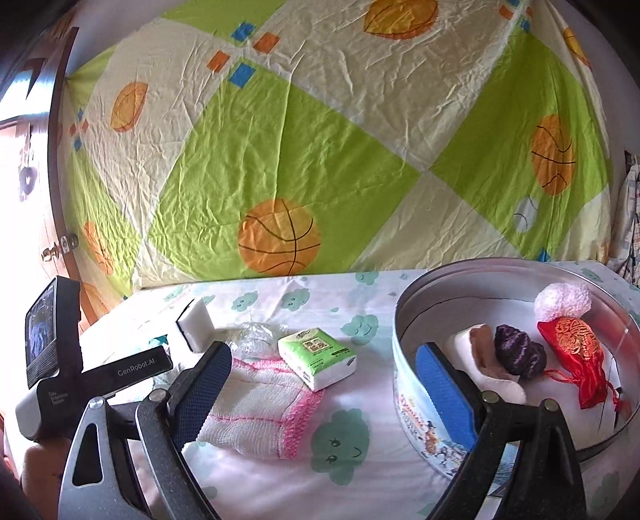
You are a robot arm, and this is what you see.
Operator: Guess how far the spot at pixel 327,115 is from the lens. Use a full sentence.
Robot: In this image, the depth of the spot at pixel 327,115 is roughly 0.304 m.
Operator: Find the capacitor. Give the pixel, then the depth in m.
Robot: I can't spot any capacitor.
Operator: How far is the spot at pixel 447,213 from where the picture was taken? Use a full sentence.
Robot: The camera is separated from the spot at pixel 447,213 by 0.369 m.
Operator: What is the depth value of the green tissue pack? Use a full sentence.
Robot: As far as I can tell, the green tissue pack is 0.214 m from the camera.
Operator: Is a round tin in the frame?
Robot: Yes
